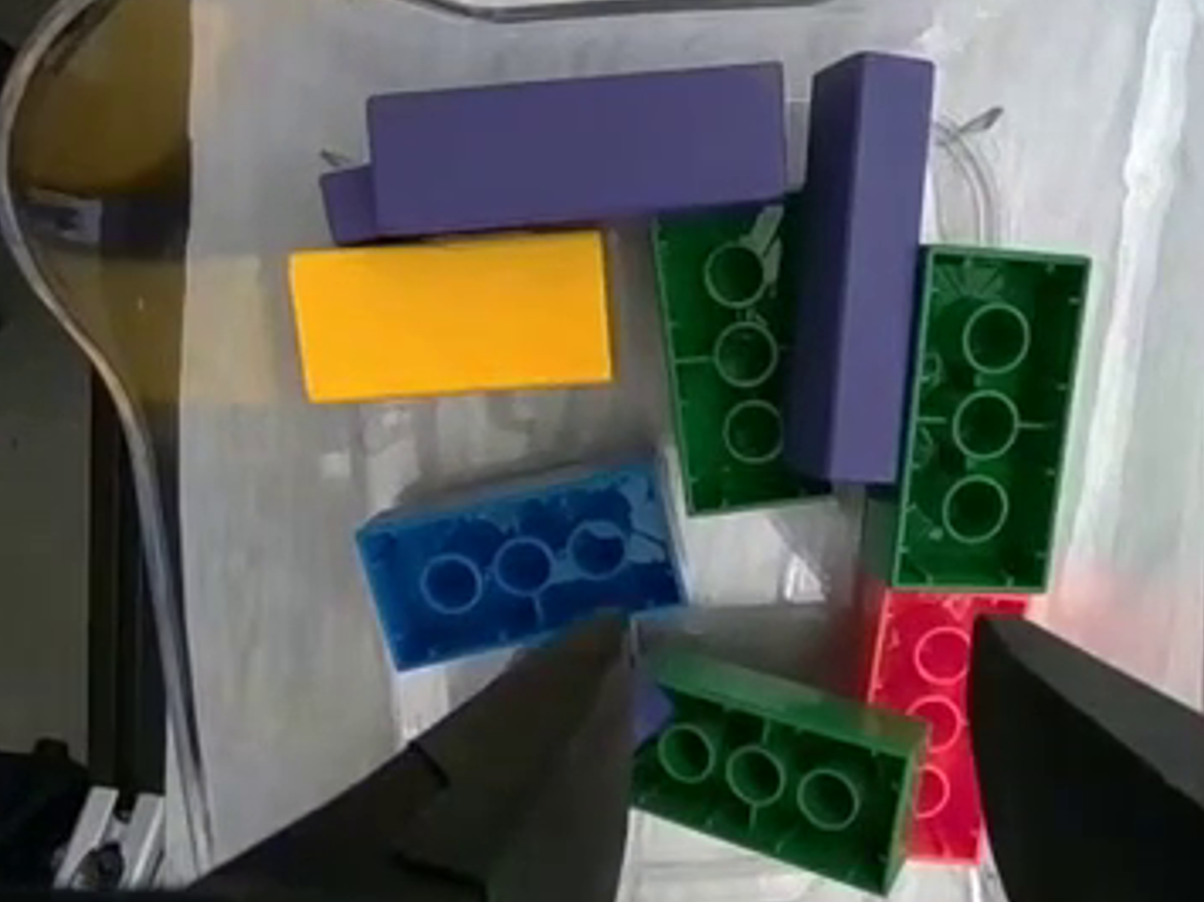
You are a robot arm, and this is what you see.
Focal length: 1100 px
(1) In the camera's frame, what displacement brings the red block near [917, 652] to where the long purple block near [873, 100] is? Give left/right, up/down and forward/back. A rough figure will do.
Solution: Left 1 centimetre; up 10 centimetres; back 3 centimetres
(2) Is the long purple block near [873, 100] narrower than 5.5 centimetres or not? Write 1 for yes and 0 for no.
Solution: 1
